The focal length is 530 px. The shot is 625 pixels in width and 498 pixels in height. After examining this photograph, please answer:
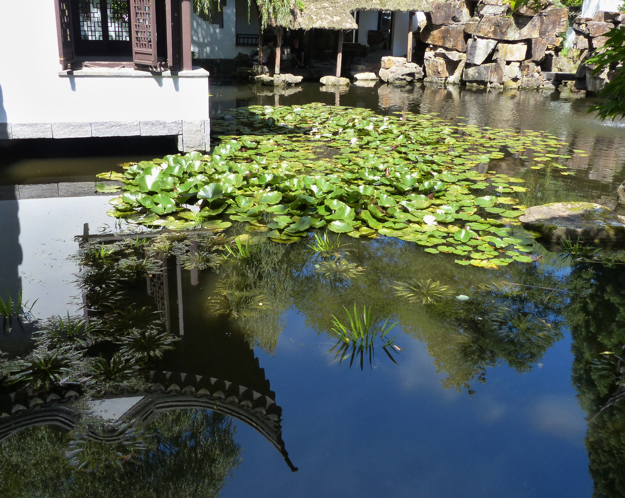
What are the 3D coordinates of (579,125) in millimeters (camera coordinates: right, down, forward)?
(5349, -2478, 10680)

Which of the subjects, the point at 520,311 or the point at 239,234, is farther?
the point at 239,234

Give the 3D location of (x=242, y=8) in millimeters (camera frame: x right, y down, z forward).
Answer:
(-2428, -8287, 18422)

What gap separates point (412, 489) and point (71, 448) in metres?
1.50

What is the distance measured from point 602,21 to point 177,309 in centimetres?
1831

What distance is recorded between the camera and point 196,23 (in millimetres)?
17562

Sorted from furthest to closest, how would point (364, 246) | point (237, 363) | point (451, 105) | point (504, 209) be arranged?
point (451, 105) → point (504, 209) → point (364, 246) → point (237, 363)

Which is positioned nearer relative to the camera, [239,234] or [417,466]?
[417,466]

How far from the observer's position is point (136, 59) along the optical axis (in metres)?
6.59

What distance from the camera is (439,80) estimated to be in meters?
18.3

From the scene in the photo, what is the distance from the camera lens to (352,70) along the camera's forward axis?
1883cm

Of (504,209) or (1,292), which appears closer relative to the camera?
(1,292)

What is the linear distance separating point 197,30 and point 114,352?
16.7m

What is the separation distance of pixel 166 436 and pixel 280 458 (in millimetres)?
536

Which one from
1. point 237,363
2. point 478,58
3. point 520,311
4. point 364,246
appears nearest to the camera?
point 237,363

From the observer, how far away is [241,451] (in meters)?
2.44

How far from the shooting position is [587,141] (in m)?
9.08

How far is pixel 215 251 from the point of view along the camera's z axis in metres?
4.36

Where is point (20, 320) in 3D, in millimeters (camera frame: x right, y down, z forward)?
(-1814, 442, 3312)

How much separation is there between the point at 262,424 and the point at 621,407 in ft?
6.09

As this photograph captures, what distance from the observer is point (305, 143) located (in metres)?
7.77

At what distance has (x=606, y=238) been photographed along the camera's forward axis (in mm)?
4672

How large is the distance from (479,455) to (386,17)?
22539mm
